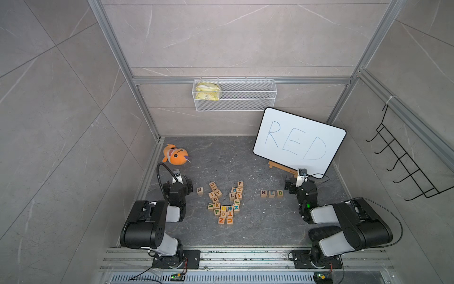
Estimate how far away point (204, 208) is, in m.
0.899
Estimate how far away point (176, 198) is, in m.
0.724
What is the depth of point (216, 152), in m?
1.147
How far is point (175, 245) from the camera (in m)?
0.646
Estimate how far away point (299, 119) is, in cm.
88.9
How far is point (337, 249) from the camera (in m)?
0.566
